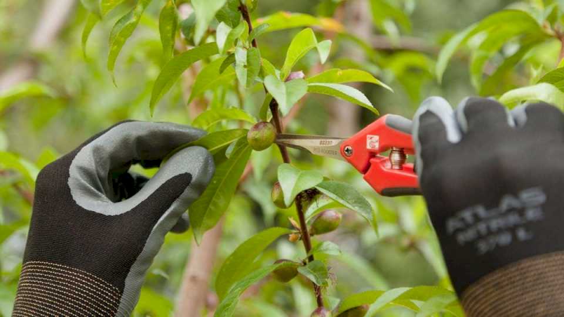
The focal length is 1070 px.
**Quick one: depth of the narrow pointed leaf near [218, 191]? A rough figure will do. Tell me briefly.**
Roughly 851 millimetres from the viewpoint.

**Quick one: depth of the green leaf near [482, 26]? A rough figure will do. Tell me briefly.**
Roughly 998 millimetres from the viewpoint.

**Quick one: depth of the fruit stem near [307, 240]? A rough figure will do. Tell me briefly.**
Roughly 837 millimetres from the viewpoint.

